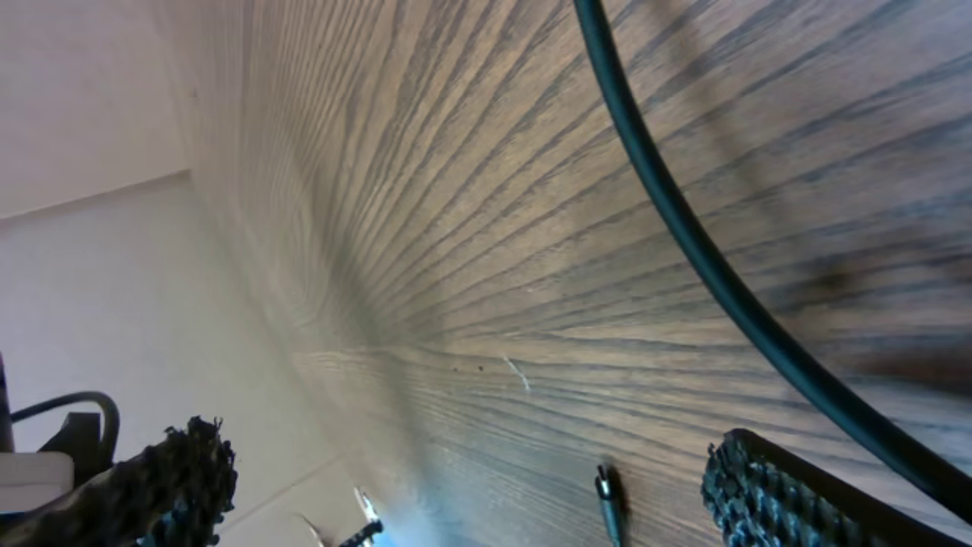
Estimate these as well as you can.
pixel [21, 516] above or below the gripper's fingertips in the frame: below
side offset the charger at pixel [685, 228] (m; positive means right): 0.033
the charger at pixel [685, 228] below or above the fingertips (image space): above
